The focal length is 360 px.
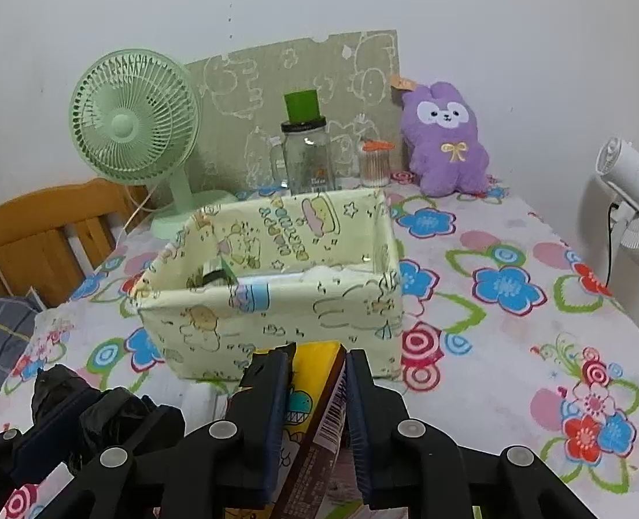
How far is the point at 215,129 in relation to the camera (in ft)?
2.137

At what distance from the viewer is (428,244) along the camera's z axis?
42.4 centimetres

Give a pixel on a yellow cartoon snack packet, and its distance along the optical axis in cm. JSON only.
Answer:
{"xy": [310, 431], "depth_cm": 9.6}

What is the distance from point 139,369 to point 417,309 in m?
0.277

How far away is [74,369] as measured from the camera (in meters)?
0.312

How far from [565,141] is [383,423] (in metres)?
0.810

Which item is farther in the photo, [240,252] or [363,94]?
[363,94]

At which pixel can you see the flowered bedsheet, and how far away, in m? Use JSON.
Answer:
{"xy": [521, 338], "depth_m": 0.268}

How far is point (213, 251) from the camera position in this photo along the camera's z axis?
36.7 cm

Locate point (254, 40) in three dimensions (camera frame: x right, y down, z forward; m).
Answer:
(-0.119, -0.405, 0.562)

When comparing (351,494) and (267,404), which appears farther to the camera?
(351,494)

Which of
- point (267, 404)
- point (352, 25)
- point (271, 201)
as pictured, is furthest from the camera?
point (352, 25)

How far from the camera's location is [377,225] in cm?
31.1

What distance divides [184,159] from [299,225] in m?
0.258

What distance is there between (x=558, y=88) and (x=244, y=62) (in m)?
0.640

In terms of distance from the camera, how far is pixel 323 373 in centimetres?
10.8

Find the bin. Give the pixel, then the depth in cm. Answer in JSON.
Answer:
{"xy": [272, 321], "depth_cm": 23.6}

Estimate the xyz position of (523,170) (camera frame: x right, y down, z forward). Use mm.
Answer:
(437, -194, 661)

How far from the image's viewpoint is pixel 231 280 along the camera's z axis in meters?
0.329

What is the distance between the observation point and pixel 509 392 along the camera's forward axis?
22.6cm
